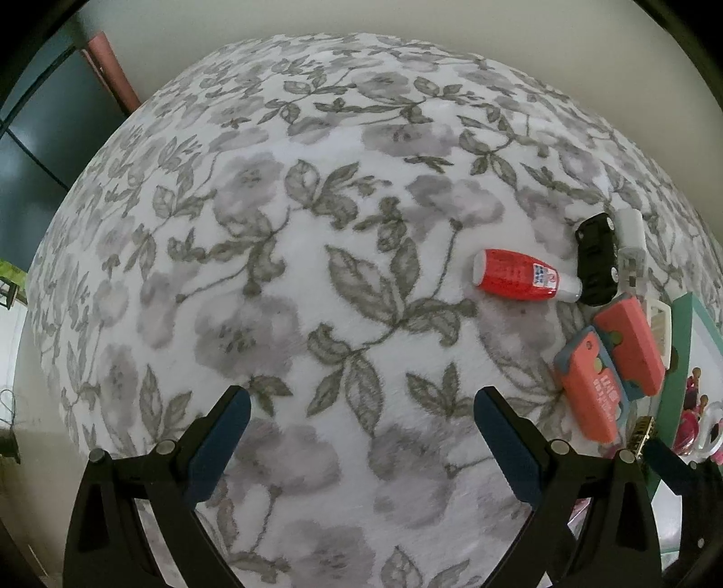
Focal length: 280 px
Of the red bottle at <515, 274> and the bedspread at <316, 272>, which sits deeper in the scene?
bedspread
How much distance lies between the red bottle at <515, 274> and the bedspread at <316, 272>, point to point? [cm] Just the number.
11.6
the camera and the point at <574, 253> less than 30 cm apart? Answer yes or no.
yes
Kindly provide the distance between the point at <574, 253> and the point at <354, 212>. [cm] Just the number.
16.3
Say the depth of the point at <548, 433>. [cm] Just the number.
12.6
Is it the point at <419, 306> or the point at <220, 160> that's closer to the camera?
point at <419, 306>
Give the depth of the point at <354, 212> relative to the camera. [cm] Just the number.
17.4
